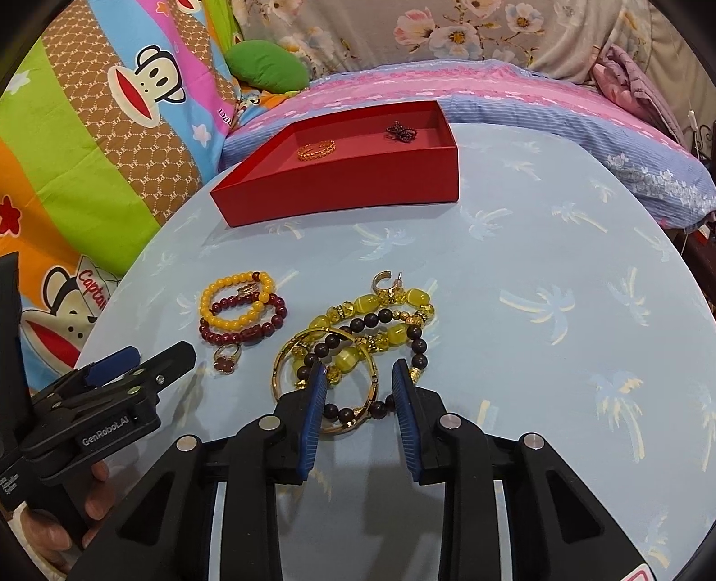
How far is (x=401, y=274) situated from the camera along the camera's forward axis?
18.0 cm

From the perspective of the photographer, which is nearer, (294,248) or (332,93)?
(294,248)

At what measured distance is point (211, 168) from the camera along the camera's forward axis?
48.7 centimetres

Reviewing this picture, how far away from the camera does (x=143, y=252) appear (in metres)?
0.33

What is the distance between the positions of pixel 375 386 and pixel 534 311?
10.0cm

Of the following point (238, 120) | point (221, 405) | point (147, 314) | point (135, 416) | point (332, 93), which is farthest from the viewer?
point (332, 93)

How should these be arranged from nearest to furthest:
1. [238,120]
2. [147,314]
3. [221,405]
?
[221,405] → [147,314] → [238,120]

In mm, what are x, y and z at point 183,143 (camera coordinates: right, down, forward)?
(-331, -284, 400)

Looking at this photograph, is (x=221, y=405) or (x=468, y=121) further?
(x=468, y=121)

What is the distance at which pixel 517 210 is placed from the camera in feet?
0.65

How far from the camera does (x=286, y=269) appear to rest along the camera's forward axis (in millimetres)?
210

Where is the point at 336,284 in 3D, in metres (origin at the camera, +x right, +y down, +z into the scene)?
(-0.014, -0.004, 0.188)

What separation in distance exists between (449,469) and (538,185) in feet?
0.88

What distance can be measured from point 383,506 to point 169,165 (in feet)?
1.81

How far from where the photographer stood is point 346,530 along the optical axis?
0.290 ft

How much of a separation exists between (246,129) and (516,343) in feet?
2.25

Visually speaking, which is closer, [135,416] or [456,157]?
[135,416]

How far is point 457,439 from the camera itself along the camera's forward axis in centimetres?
6.6

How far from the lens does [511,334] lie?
13.4 cm

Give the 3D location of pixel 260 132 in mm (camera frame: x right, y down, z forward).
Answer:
(-203, -333, 491)

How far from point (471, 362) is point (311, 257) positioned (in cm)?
13.9

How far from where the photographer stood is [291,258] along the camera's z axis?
8.61 inches

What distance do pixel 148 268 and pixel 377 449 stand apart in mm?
346
